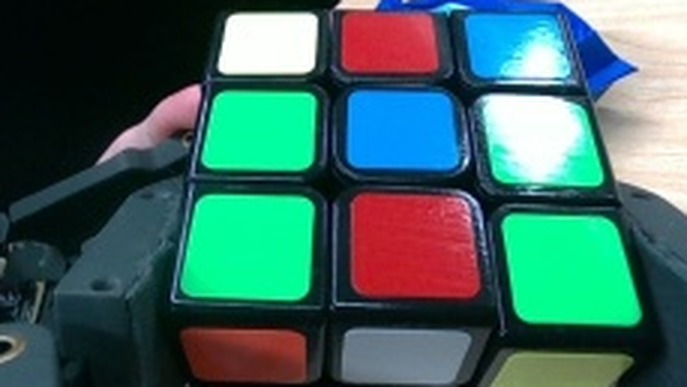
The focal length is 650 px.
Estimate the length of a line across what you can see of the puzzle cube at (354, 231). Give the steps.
True size ≈ 5.7 cm
Edges: (182, 242), (623, 215)
Size in pixels = sqrt((623 - 182)^2 + (242 - 215)^2) = 442 px
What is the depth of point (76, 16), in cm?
104.1
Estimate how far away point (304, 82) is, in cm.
9.5
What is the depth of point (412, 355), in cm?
8.1
